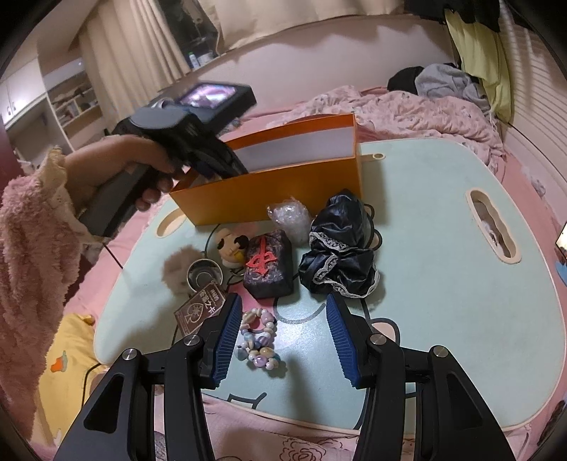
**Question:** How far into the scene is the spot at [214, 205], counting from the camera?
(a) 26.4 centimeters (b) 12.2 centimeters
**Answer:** a

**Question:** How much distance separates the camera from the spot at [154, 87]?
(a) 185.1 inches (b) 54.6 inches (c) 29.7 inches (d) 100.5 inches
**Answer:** b

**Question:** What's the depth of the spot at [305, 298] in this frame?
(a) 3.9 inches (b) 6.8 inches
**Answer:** b

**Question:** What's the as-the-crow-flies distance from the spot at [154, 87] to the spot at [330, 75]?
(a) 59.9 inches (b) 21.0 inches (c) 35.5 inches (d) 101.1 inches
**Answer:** a

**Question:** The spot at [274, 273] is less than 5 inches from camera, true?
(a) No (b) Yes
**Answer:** a

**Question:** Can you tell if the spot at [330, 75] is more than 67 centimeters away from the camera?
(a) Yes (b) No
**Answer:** a

